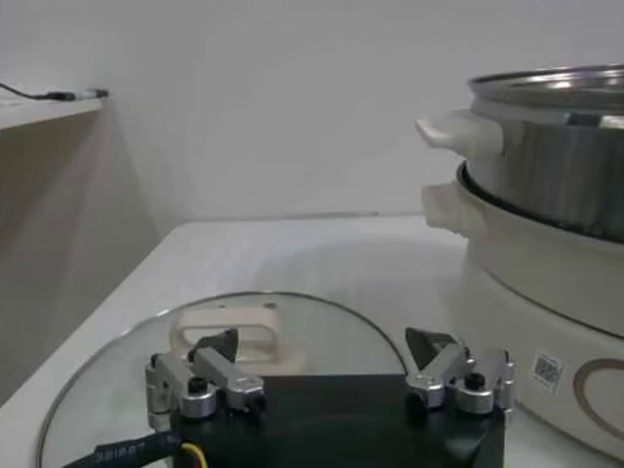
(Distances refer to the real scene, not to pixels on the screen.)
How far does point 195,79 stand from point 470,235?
0.502 m

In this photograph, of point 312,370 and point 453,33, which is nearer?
point 312,370

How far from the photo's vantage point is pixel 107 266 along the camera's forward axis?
0.771 meters

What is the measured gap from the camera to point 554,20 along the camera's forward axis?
1.886 ft

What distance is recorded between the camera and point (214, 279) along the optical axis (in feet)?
1.710

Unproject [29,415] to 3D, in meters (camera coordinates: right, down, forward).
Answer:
(-0.227, 0.145, 0.324)

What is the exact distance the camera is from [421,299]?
44.9 centimetres

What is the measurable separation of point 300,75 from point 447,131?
398 millimetres

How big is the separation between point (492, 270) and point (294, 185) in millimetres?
431

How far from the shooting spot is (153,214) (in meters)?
0.724

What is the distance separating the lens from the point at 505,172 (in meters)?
0.267

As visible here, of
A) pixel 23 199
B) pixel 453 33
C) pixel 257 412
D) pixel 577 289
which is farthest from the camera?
pixel 23 199

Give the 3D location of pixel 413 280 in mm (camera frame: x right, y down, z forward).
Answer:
(117, 54, 488)

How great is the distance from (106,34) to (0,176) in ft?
1.061

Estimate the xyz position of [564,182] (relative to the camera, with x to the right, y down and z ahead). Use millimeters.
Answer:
(136, -28, 229)

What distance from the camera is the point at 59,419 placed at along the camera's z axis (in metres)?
0.317

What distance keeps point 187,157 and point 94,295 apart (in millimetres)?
349

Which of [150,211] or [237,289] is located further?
[150,211]

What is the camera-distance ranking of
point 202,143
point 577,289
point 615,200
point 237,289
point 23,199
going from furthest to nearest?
point 23,199 → point 202,143 → point 237,289 → point 577,289 → point 615,200

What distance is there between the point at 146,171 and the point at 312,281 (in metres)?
0.377

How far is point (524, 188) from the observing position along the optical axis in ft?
0.835

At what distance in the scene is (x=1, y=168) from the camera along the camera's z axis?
0.709 m
